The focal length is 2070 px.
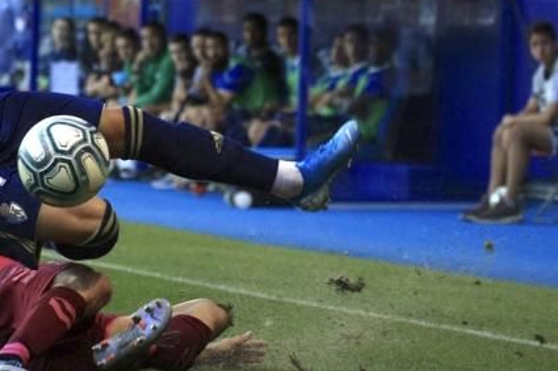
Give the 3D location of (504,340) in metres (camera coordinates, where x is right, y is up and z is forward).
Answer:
(0.95, -0.65, 8.84)

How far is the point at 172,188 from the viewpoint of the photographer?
19368 millimetres

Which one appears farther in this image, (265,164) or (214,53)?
(214,53)

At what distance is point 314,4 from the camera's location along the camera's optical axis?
17.7 m

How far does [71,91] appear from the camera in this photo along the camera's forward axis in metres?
21.4

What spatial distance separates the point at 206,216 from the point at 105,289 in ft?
30.1

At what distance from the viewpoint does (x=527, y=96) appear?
17290 mm

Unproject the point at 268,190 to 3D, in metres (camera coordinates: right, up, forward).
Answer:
(-0.04, -0.02, 7.79)

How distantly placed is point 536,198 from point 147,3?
6.92 metres

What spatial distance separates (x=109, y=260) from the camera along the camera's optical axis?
1202cm

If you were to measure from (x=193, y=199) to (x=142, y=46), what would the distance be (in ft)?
10.4

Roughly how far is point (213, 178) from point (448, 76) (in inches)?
408

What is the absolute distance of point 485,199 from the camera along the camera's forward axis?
1622cm

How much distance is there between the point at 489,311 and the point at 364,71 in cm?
788

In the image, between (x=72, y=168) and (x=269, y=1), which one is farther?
(x=269, y=1)

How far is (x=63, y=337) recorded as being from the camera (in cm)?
713

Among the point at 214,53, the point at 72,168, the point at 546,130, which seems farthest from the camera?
the point at 214,53

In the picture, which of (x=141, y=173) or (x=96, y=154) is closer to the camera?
(x=96, y=154)

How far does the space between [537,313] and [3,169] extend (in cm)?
352

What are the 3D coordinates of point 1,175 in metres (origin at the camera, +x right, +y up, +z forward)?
(-0.98, 0.04, 7.28)

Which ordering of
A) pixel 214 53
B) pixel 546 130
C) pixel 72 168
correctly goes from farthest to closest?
pixel 214 53 > pixel 546 130 > pixel 72 168

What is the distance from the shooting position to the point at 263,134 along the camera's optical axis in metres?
18.5

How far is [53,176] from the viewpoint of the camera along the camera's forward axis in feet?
23.3
